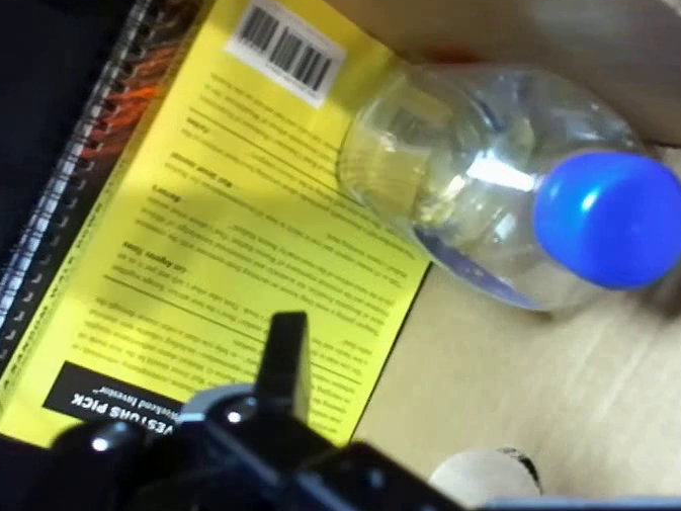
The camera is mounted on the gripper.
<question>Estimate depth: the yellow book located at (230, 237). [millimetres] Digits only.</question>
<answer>316</answer>
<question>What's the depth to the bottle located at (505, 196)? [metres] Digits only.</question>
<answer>0.215</answer>
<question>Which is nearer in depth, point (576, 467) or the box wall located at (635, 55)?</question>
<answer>box wall located at (635, 55)</answer>
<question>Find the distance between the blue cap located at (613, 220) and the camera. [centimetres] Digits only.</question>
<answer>17.5</answer>
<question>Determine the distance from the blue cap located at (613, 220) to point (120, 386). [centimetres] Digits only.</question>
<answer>21.5</answer>
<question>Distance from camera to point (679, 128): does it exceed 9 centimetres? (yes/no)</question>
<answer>Yes.</answer>
